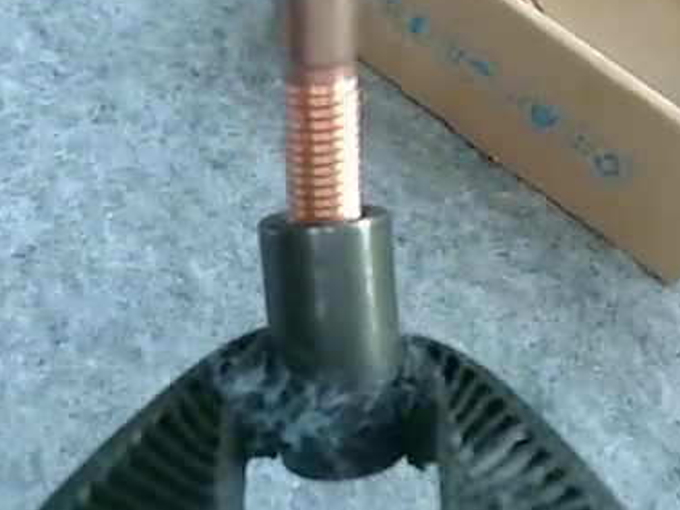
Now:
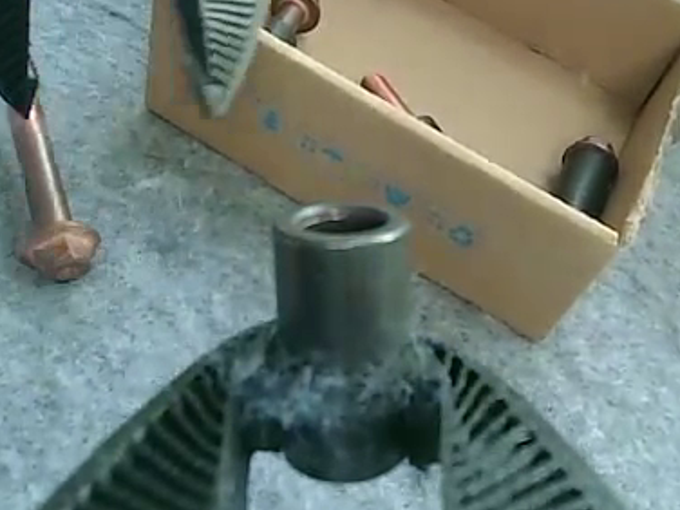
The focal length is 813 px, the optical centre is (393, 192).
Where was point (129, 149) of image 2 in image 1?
[267, 45]
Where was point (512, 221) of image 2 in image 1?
[667, 155]
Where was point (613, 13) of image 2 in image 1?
out of view
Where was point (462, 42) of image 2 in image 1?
out of view
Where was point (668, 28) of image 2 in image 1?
out of view
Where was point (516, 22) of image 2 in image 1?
out of view
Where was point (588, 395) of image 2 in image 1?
out of view
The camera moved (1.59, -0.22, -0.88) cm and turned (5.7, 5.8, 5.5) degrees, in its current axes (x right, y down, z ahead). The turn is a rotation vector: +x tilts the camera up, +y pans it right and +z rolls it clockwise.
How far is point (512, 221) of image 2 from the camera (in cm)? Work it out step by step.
Same point in image 1: (667, 155)
Lens distortion: small
With the camera's turn undone = (667, 155) rotated by (-5.7, -5.8, -5.5) degrees = (577, 214)
Parallax in x = 577 - 512 = 65 px
Pixels from centre = 577 - 393 = 184 px
Depth = (focal length × move right - pixels from centre × move ahead) / parallax = (813 × 1.59 - 184 × (-0.88)) / 65 = (1292.67 - (-161.92)) / 65 = 1454.59 / 65 = 22.4 cm
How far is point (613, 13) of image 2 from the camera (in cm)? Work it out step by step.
Same point in image 1: out of view, so can't triangulate
Depth by eye ≈ 33.4 cm
